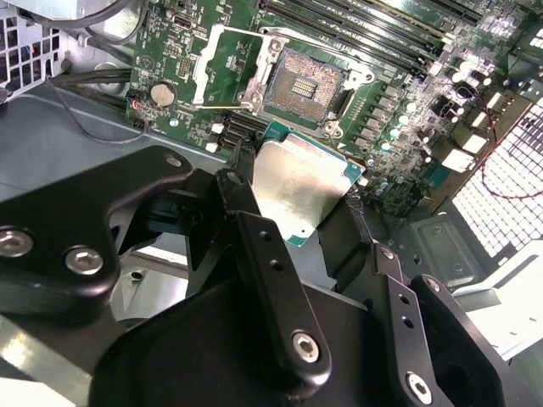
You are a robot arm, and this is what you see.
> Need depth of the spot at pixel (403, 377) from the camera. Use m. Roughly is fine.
Close to 0.07m.
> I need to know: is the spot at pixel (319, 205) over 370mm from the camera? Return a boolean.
false
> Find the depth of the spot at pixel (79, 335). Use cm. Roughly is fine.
6cm, roughly.
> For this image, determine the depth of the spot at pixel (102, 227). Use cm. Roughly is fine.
7cm or so.
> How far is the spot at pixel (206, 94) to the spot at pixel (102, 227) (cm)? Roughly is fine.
About 25cm apart.
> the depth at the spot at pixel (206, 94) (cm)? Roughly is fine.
Around 30cm.
